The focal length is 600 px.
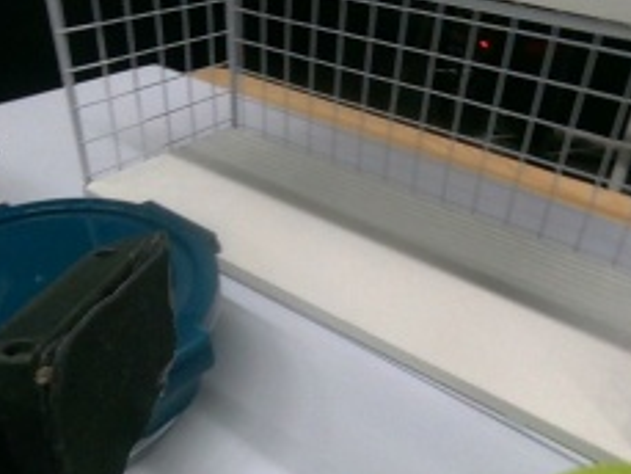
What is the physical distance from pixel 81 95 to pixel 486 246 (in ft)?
1.49

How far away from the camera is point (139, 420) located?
0.08m

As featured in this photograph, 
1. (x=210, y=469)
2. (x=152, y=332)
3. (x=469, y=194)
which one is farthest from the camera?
(x=469, y=194)

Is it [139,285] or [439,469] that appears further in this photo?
[439,469]

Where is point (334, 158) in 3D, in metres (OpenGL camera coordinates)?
(0.017, 0.067, -0.511)

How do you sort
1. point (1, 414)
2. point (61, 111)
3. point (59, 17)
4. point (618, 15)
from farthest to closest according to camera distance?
point (61, 111) → point (59, 17) → point (618, 15) → point (1, 414)

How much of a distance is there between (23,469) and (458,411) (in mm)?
253

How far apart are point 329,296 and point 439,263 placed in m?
0.08

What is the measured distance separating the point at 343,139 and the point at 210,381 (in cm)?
31.2

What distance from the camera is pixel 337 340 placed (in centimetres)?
33.2

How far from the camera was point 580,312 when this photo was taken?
1.104 feet

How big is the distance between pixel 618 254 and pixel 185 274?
0.930 feet

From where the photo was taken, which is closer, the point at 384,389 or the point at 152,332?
the point at 152,332

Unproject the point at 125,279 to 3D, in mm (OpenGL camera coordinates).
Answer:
(-25, -6, -82)

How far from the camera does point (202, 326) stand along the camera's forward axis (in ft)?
0.79

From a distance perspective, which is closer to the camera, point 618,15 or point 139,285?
point 139,285

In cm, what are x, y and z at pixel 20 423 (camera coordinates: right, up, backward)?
(-3.1, -2.0, -6.4)

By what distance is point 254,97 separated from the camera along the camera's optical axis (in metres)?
0.64

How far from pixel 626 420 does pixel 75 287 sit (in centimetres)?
27.2

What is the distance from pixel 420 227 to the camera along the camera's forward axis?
0.41 m

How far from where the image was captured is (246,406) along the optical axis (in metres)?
0.29

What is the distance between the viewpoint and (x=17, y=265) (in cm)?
28.5

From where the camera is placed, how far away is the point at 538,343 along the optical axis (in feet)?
1.03
